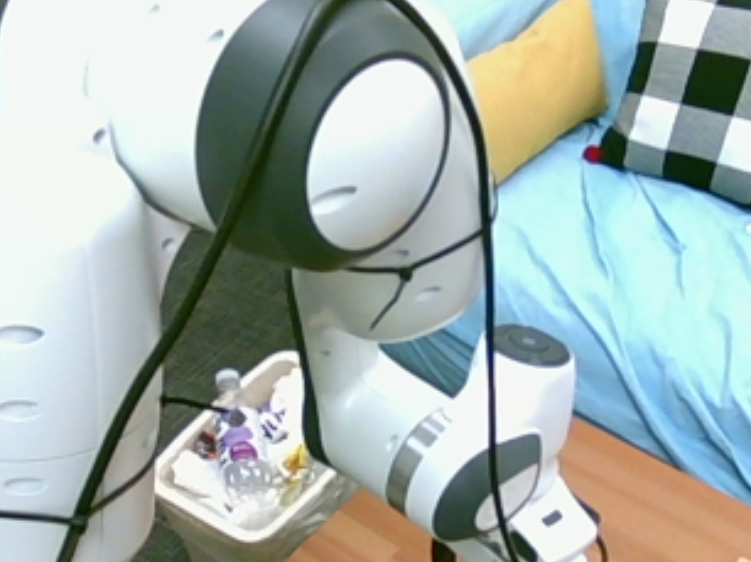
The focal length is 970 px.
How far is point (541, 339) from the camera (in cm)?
75.9
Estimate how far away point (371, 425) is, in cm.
73.5
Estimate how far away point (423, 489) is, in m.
0.71
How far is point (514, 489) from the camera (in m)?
0.73
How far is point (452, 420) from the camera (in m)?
0.72
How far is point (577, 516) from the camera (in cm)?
82.3
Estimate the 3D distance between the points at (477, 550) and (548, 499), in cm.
10.2
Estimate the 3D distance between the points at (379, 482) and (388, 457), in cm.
2.5
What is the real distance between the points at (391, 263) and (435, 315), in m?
0.04
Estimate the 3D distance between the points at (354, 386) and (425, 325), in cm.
19.6
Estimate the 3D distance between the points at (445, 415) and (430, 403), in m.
0.02
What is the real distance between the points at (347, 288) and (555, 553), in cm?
35.0
